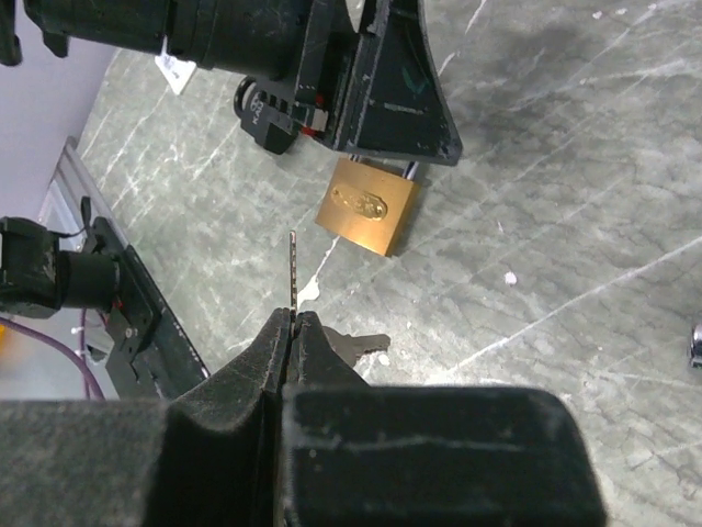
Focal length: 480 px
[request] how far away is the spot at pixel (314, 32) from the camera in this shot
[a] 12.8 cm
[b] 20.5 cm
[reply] b
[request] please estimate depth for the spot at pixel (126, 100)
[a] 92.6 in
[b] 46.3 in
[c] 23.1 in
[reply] c
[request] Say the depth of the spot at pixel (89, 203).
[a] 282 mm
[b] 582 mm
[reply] b
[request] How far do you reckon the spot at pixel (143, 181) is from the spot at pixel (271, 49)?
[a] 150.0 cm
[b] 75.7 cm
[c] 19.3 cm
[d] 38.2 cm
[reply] d
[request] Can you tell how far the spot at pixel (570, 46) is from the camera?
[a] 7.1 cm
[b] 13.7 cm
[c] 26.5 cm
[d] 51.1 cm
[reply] c
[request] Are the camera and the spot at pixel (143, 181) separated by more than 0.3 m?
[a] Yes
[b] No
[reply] a
